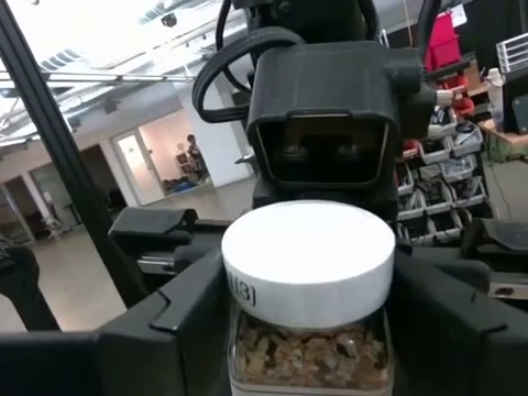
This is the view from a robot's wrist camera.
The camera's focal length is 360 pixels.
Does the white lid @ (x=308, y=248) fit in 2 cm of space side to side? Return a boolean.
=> False
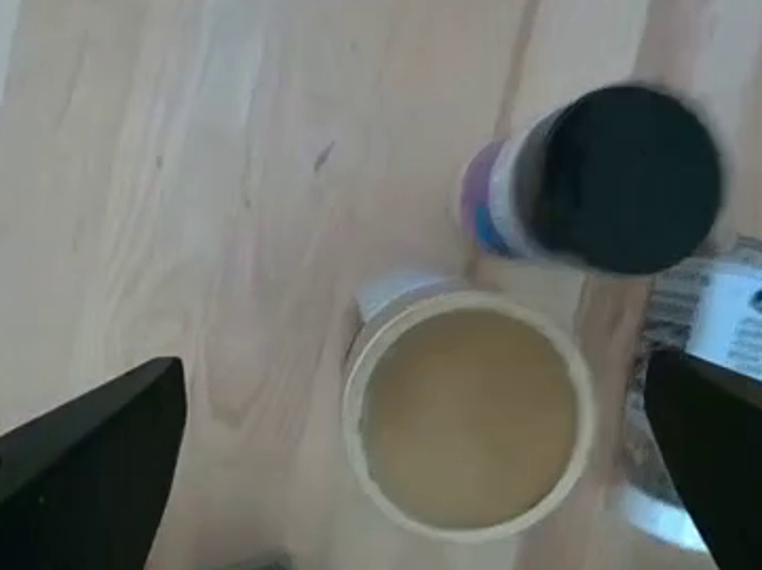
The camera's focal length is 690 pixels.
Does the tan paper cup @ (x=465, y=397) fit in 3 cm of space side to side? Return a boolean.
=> False
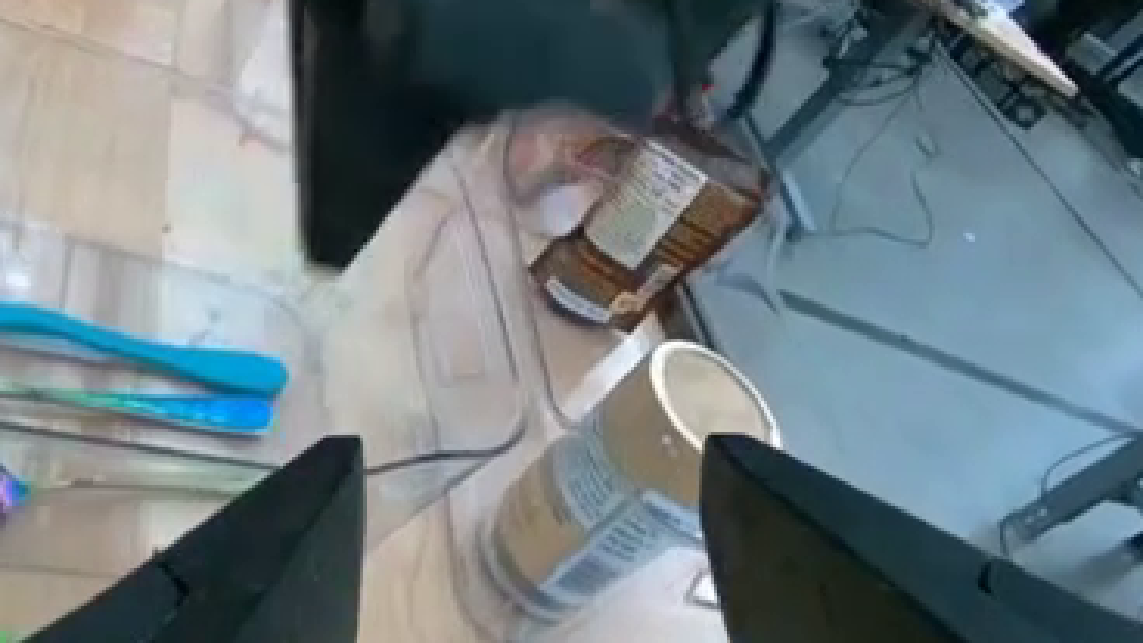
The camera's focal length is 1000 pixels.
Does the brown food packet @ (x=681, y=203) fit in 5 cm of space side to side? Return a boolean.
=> False
